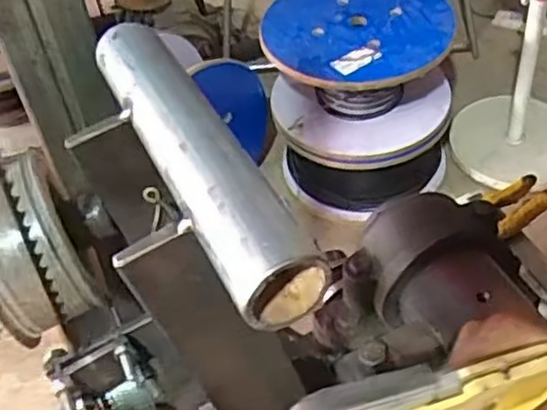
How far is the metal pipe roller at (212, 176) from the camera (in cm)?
28.1
